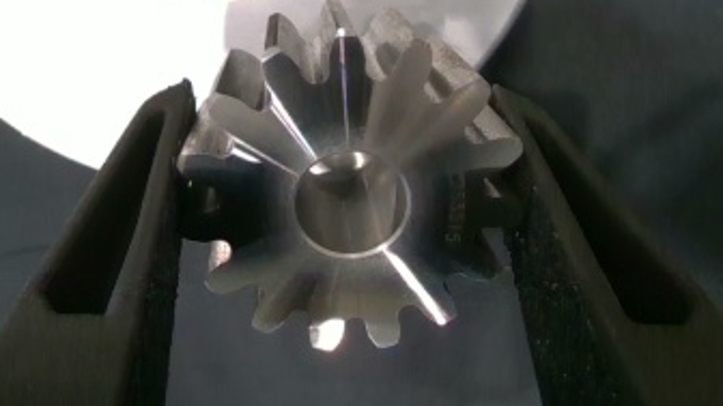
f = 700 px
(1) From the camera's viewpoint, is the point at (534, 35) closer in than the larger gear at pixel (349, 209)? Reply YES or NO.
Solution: NO.
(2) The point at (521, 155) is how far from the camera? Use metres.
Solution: 0.107
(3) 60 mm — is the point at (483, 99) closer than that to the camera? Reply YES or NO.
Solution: NO.
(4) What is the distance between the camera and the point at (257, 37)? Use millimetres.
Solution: 151
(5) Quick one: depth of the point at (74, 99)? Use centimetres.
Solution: 15.4
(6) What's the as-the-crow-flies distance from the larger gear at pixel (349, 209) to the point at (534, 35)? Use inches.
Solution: 3.3
